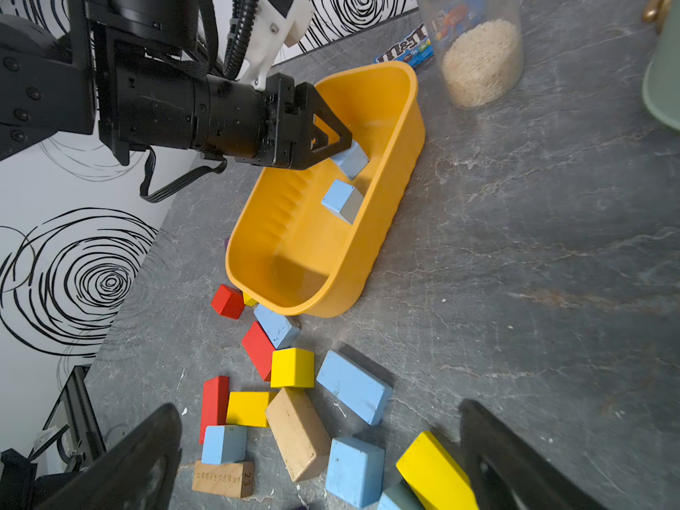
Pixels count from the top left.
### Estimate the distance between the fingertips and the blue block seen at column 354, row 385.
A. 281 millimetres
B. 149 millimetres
B

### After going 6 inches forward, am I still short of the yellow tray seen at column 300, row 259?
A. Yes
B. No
A

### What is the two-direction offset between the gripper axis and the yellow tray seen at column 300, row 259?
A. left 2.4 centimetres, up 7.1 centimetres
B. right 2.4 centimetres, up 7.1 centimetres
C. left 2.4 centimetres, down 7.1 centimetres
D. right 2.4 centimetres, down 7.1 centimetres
C

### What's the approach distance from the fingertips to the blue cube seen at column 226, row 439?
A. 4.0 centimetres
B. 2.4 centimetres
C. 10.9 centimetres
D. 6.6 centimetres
C

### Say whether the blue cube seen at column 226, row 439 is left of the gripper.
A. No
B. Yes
B

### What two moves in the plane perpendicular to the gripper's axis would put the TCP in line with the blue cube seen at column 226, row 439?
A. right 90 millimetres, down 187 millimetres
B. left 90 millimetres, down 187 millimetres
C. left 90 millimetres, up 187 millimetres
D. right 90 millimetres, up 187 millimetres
B

